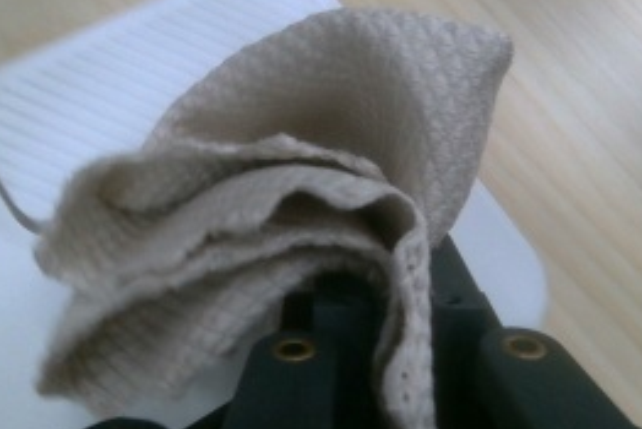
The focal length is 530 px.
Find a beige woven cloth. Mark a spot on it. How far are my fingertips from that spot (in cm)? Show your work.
Where the fingertips would meet: pixel (372, 259), depth ≈ 11.2 cm
Beige woven cloth: pixel (297, 177), depth ≈ 8.2 cm
Ahead = object depth - fingertip depth = 8.2 - 11.2 = -3.0 cm
Right of the fingertips ≈ -1.4 cm
Down from the fingertips ≈ -1.4 cm
Distance = √(ahead² + right² + down²) = √((-3.0)² + (-1.4)² + (-1.4)²) = 3.6 cm
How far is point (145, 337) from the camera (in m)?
0.087
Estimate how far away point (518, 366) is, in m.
0.067
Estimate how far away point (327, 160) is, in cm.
8.5
